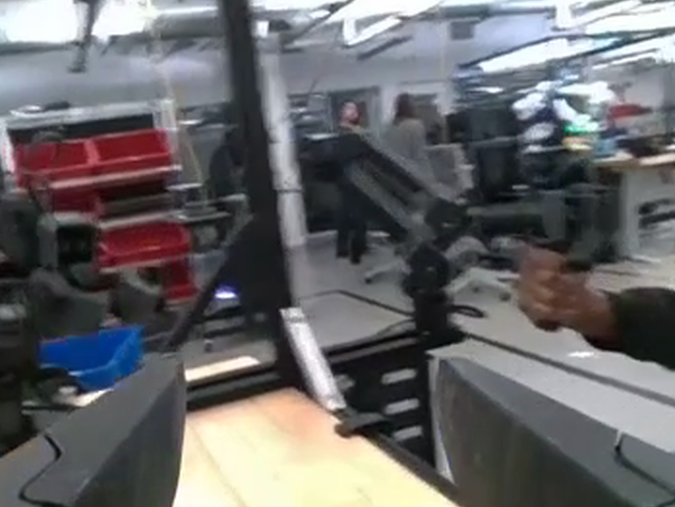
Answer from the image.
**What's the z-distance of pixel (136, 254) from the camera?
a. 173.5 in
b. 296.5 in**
a

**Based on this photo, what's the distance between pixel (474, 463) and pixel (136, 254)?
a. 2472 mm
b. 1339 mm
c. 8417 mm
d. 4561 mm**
d

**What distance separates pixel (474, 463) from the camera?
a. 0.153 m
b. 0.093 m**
b

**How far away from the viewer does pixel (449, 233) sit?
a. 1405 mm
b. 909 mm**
b

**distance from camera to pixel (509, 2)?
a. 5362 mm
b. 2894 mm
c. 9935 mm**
a

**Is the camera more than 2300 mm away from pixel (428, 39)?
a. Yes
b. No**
a

